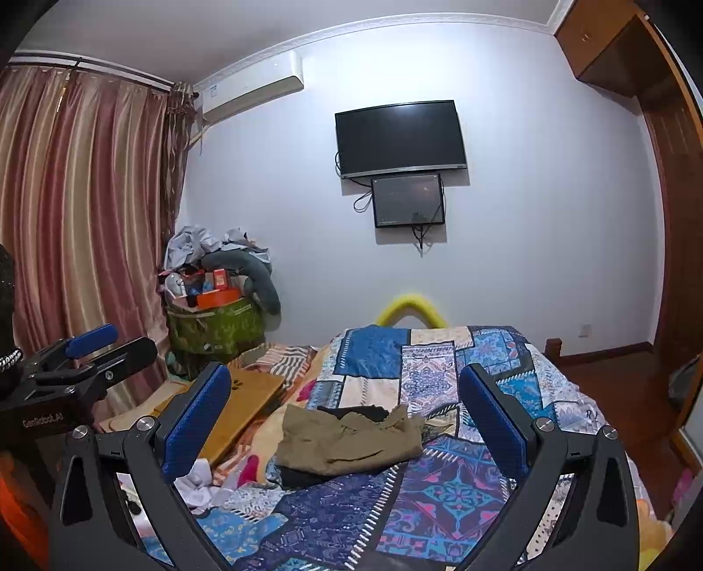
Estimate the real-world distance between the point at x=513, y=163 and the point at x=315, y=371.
5.0ft
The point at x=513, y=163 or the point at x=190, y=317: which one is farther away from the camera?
the point at x=190, y=317
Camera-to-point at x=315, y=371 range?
2.8ft
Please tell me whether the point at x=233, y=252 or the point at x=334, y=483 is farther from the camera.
the point at x=233, y=252
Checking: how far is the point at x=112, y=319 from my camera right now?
3.9ft
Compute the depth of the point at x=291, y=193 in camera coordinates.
5.5ft
